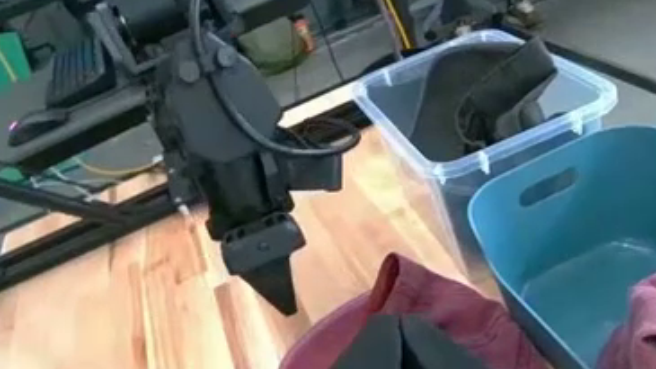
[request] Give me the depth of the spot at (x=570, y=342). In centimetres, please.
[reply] 47.3
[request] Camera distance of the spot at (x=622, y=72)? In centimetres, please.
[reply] 246.7
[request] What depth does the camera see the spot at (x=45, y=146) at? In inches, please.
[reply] 45.6
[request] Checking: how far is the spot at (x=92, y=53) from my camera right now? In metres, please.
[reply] 1.487
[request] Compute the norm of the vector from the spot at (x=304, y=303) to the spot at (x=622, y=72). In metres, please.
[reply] 2.317
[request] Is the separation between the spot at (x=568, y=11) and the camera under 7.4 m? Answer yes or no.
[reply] Yes
